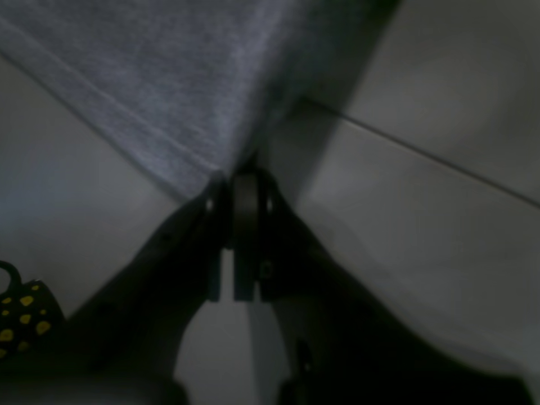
1. how far away is the point at column 515, row 218 from the point at column 482, row 287
In centimeters, please. No need to be exact. Return JSON.
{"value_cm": 2}
2. Depth reading at the point at column 383, row 206 in centimeters? No need to be exact. Return JSON.
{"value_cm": 9}
3. Tell me how far into the scene the point at column 515, row 218 sits, measured from the camera. In centimeters, please. No need to be exact. Return JSON.
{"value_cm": 8}
4. From where this photo was taken, how far away is the point at column 383, row 95 in centimeters? No need to be exact. Return JSON.
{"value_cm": 8}
5. What's the distance from my viewpoint to the point at column 387, row 36 in centimeters? No need to be exact. Return JSON.
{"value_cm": 7}
6. Depth of the point at column 341, row 112 from the viewer in centimeters? No need to be exact. Return JSON.
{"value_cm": 9}
7. Say the depth of the point at column 346, row 45. In centimeters, please. No need to be exact. Return JSON.
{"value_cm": 8}
